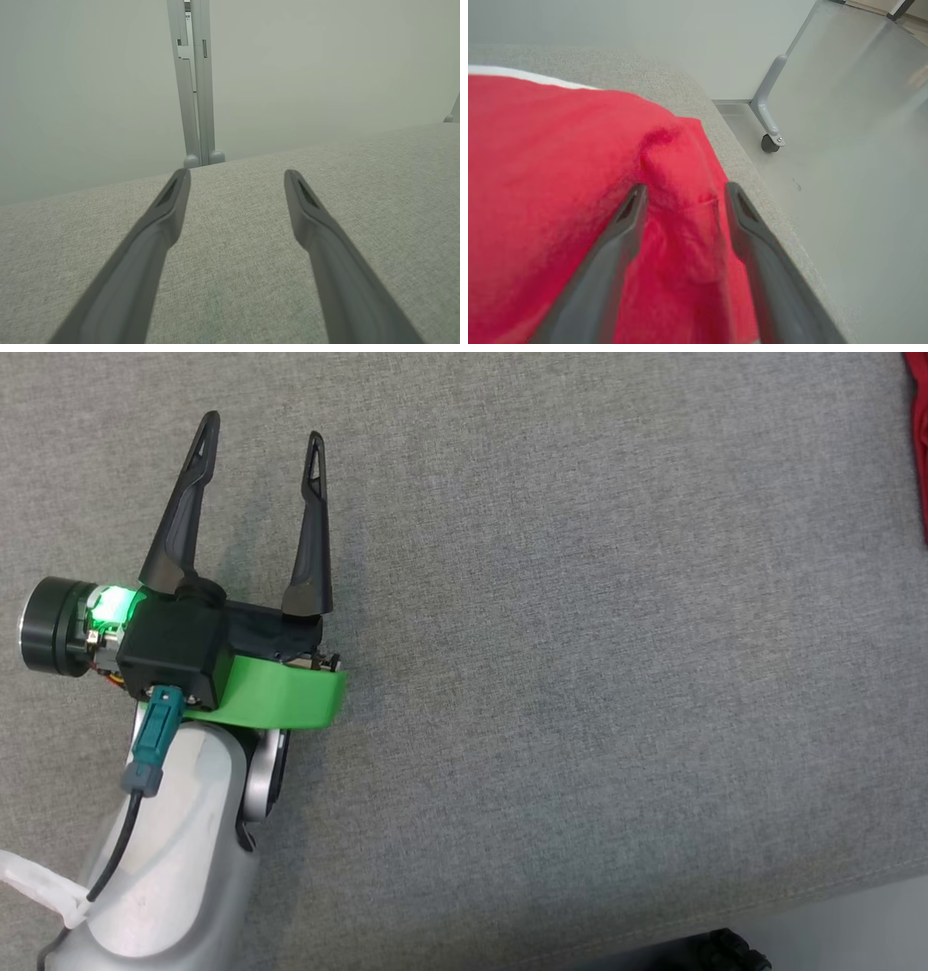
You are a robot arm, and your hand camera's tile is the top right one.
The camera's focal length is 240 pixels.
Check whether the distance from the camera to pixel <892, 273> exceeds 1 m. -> no
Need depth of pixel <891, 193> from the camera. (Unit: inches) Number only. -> 34.2
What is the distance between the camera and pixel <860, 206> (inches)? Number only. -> 30.9
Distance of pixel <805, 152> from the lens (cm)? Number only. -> 87.6
